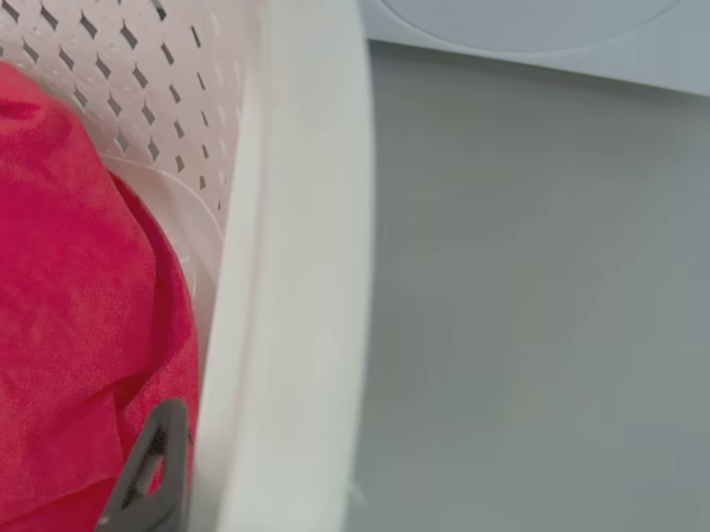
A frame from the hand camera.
- depth order the spot at pixel (x=668, y=332) vs the spot at pixel (x=58, y=386) - farther: The spot at pixel (x=668, y=332).
- straight-line distance the spot at pixel (x=40, y=486) to the spot at pixel (x=516, y=365): 7.2 inches.
- distance from the spot at pixel (x=709, y=314) to the spot at pixel (x=58, y=386): 9.6 inches.
- closest between the spot at pixel (x=516, y=365) and the spot at pixel (x=9, y=411): The spot at pixel (x=9, y=411).
- range the spot at pixel (x=91, y=326) to the spot at pixel (x=9, y=411): 1.2 inches.
- camera-to-spot at pixel (x=40, y=486) distance: 5.1 inches.
